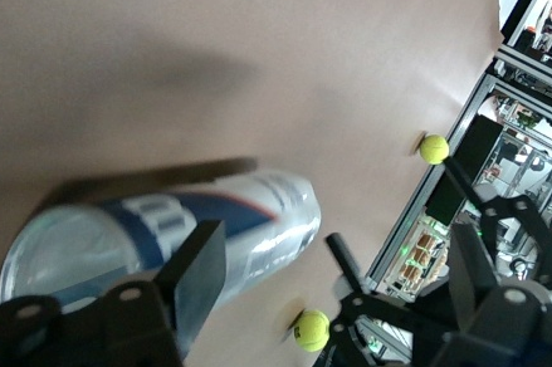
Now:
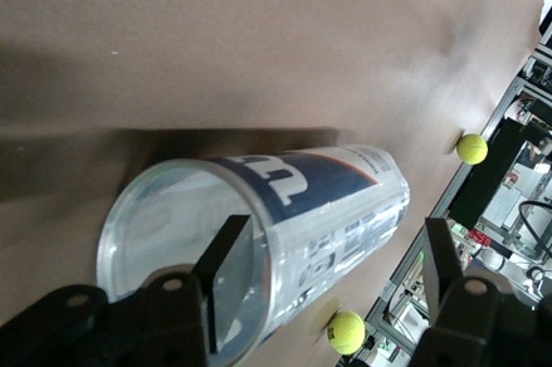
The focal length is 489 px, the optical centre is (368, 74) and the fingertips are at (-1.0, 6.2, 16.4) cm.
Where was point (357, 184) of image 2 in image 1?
[253, 220]
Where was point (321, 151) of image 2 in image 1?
[227, 184]
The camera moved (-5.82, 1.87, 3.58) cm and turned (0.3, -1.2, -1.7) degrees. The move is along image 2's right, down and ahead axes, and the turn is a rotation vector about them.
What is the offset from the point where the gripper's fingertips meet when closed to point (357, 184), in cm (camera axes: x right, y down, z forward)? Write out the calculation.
In image 1: (253, 220)
Lens distortion: small
Without the rotation = (253, 220) rotated by (-0.3, 1.2, 1.7) degrees = (259, 219)
Parallax in x = 259 - 357 = -98 px
Pixels from centre = 259 - 368 = -109 px
Depth = (focal length * move right - pixels from centre * move ahead) / parallax = (489 * (-5.82) - (-109) * 3.58) / (-98) = (-2845.98 - (-390.22)) / (-98) = -2455.76 / (-98) = 25.1 cm
Right of the camera = (x - centre x) * depth / focal length = (357 - 368) * 25.1 / 489 = -0.6 cm
Down from the camera = (y - centre y) * depth / focal length = (184 - 74) * 25.1 / 489 = 5.6 cm
From the fingertips = (right, down, depth) - fingertips = (-0.6, 5.6, 25.1) - (-1.0, 6.2, 16.4) = (0.4, -0.6, 8.7) cm
Between the fingers? no
